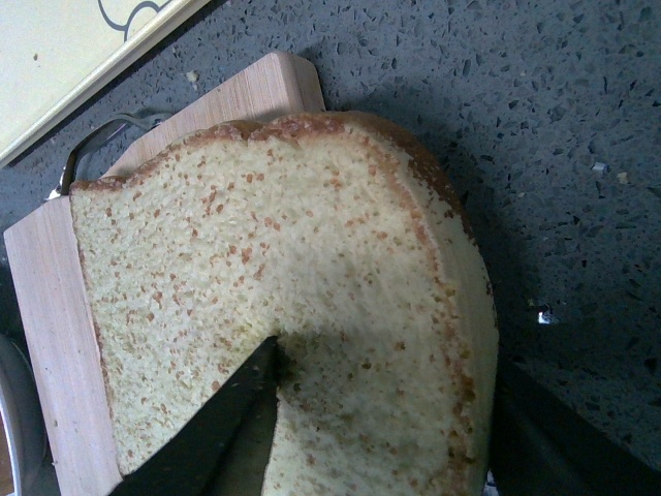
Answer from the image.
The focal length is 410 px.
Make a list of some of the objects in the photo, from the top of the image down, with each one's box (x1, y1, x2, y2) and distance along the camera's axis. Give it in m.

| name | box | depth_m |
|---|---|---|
| wooden cutting board | [4, 53, 324, 496] | 0.216 |
| gray metal bowl | [0, 335, 46, 496] | 0.253 |

